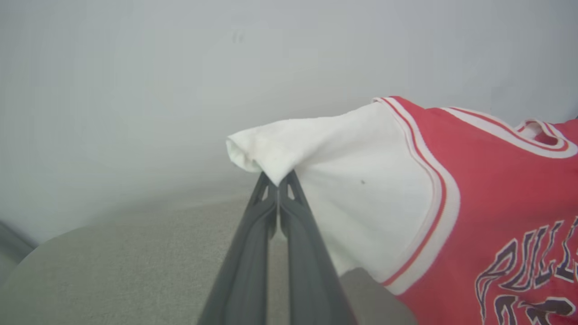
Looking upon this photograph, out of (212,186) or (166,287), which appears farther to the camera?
(212,186)

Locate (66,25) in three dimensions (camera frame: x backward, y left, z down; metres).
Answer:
(-0.341, 0.363, -0.214)

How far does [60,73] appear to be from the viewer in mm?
381

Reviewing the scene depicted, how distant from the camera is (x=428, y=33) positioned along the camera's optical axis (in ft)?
1.438

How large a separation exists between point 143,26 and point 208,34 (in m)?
0.106

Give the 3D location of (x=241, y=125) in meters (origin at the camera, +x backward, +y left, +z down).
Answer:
(-0.498, 0.101, -0.066)

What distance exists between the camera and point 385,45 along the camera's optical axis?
44.1 cm

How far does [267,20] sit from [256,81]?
109mm

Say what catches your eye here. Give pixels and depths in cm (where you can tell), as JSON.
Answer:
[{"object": "pale wall", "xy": [135, 81], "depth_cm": 41.1}, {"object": "garment", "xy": [478, 180]}]

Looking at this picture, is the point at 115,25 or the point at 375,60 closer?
the point at 115,25

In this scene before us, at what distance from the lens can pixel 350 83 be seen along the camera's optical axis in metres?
0.477

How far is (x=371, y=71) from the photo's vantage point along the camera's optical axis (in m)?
0.469

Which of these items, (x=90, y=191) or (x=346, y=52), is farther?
(x=90, y=191)

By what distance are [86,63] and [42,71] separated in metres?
0.084

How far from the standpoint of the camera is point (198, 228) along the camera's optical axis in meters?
0.356

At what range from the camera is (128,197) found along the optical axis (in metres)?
0.574

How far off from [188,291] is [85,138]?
418 millimetres

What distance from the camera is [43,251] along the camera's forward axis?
0.324m
